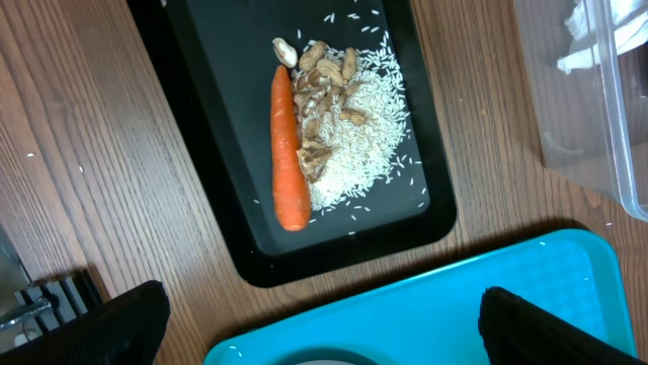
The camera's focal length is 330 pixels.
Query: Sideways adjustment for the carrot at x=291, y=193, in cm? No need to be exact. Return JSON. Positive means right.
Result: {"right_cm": -3}
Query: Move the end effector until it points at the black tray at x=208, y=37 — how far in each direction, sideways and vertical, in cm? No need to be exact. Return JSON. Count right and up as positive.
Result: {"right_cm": -10, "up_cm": 6}
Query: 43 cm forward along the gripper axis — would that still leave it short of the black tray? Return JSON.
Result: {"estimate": false}
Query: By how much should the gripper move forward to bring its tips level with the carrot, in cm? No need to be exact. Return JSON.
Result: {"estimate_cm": 17}
